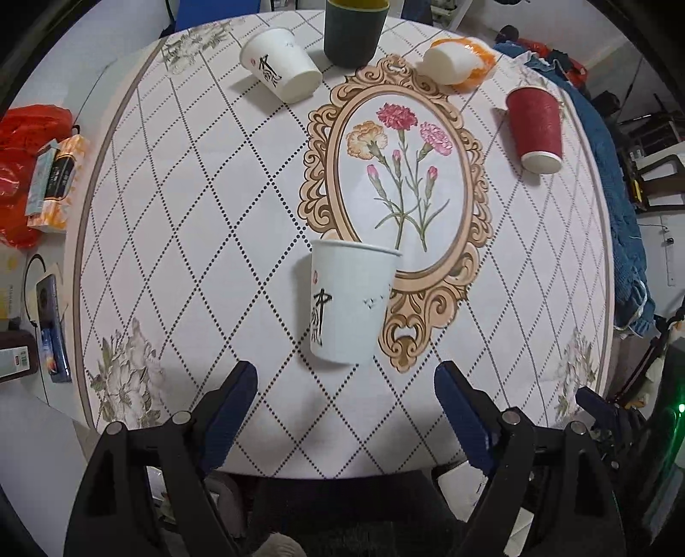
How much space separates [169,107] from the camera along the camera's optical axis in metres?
0.224

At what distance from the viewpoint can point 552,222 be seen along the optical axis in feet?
0.901

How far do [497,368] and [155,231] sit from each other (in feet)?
1.349

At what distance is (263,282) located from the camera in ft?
0.771

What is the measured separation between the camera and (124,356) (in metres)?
0.213

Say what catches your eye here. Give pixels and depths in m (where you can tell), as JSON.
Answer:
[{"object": "orange-and-white cup", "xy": [460, 60]}, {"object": "white paper cup", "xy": [348, 302], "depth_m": 0.182}, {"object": "patterned tablecloth", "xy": [193, 239], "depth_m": 0.228}, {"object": "dark green cup", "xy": [353, 27]}, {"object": "red ribbed cup", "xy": [535, 124], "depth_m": 0.217}]

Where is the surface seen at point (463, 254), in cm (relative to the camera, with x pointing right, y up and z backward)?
(12.6, 3.8, -25.6)

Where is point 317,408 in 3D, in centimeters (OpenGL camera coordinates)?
(-2.7, -11.5, -23.6)

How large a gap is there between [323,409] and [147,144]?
1.231ft

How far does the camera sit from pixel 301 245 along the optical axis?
0.785ft

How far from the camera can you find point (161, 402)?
21.8 centimetres

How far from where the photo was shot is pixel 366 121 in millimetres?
248

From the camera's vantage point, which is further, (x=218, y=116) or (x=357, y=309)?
(x=218, y=116)

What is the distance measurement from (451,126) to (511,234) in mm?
152

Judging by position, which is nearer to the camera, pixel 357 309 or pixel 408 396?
pixel 357 309

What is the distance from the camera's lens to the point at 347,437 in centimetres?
23.8

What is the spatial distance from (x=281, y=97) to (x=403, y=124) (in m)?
0.140
